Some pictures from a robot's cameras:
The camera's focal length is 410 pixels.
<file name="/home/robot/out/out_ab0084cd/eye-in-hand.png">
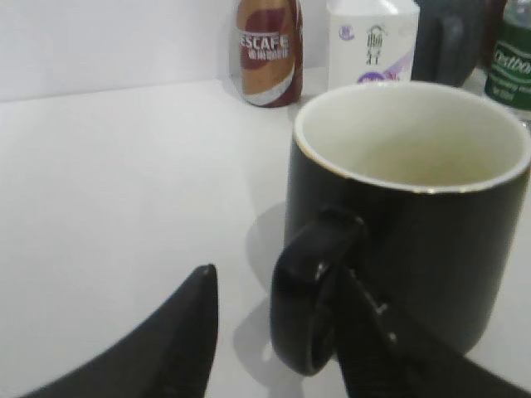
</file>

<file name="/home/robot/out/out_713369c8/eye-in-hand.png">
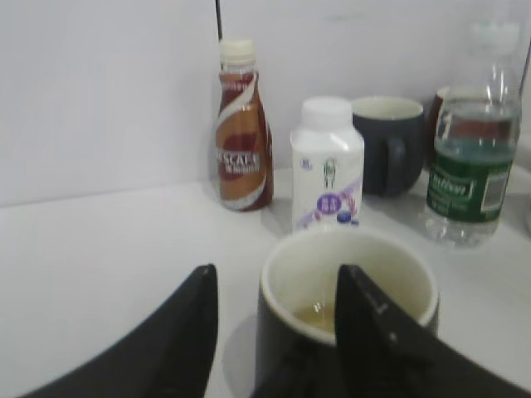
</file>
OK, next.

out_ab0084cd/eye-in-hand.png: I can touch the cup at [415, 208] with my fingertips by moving 39 mm right, 29 mm up and 5 mm forward.
